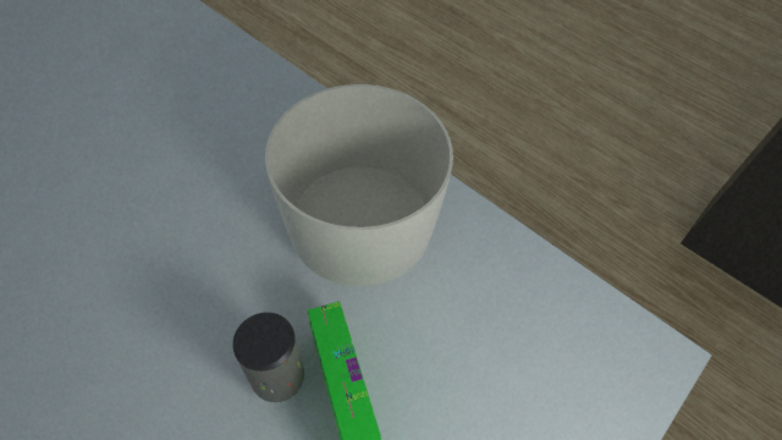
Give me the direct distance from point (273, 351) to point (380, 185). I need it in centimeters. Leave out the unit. 35
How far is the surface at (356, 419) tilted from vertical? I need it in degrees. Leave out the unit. 90
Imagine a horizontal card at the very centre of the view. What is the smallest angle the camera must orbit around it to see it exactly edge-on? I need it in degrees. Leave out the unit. 57
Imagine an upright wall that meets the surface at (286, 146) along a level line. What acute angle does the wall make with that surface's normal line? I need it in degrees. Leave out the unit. 87
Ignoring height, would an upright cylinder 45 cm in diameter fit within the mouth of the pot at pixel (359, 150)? No
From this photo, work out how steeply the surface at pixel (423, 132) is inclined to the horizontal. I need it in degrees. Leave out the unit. 87
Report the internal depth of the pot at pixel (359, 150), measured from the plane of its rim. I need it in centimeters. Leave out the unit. 16
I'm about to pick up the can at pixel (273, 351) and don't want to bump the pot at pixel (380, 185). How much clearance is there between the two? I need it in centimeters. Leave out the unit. 10
